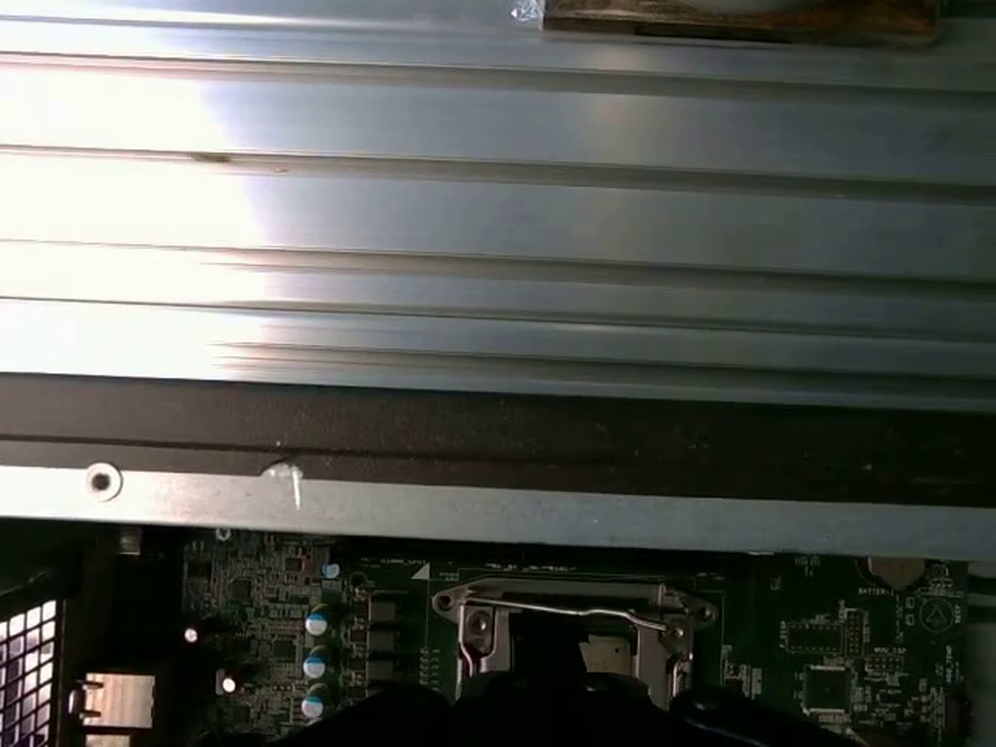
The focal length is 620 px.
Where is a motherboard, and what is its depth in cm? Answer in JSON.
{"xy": [308, 623], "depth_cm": 21.6}
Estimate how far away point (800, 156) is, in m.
0.25
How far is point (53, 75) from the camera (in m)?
0.25
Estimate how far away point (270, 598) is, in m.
0.22
